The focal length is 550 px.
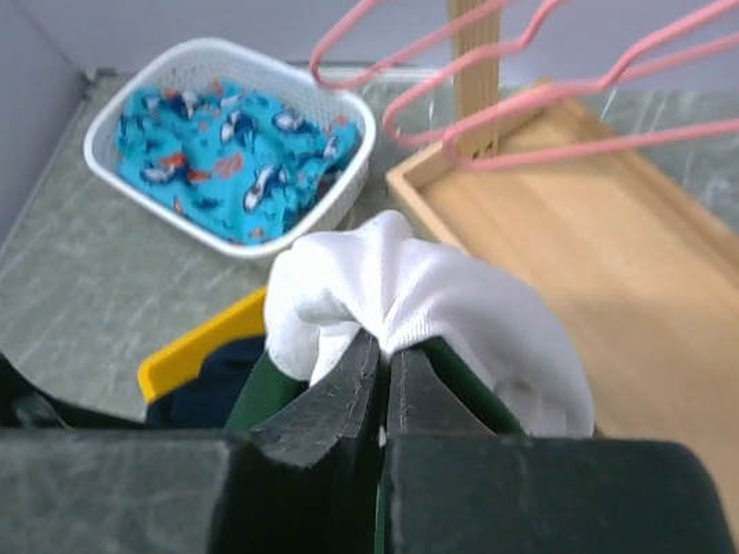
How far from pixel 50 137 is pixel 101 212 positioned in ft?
0.719

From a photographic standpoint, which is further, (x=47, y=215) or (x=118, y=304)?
(x=47, y=215)

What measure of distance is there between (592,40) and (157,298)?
615 mm

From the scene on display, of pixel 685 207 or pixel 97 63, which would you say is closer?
pixel 685 207

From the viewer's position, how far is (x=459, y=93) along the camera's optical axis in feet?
1.820

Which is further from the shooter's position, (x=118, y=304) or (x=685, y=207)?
(x=118, y=304)

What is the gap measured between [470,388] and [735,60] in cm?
69.4

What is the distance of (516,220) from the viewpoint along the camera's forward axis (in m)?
0.621

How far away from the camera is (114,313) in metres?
0.688

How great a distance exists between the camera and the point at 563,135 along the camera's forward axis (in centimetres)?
65.5

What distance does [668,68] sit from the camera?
2.052 ft

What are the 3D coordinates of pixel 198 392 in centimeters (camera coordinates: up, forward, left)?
(-9.0, 43.5, 13.2)

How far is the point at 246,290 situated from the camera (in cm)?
66.2

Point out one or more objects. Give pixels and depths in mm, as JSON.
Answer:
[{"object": "pinched white cloth", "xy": [412, 305], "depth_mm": 131}]

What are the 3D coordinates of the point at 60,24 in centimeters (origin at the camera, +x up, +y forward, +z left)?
(37.9, 83.9, 46.1)

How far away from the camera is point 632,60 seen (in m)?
0.619

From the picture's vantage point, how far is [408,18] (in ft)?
2.315

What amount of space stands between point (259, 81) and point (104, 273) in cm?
32.3
